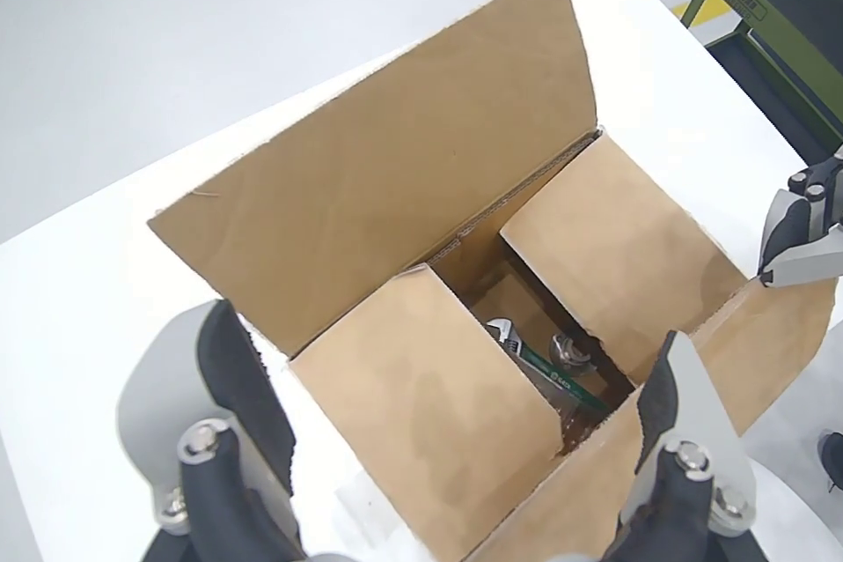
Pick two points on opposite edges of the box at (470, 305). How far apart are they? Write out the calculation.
True size ≈ 31.2 cm
Edges: (333, 422), (635, 165)
Apparent size = √((635 - 333)² + (422 - 165)²) = 397 px
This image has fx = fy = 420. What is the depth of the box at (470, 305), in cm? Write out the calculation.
Distance = focal length × true size / apparent size = 420 × 31.2 / 397 = 33.0 cm
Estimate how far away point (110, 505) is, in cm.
40.6
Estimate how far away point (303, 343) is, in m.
0.299
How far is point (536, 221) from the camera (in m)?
0.365
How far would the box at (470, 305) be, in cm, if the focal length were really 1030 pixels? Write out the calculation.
Distance = focal length × true size / apparent size = 1030 × 31.2 / 397 = 80.9 cm
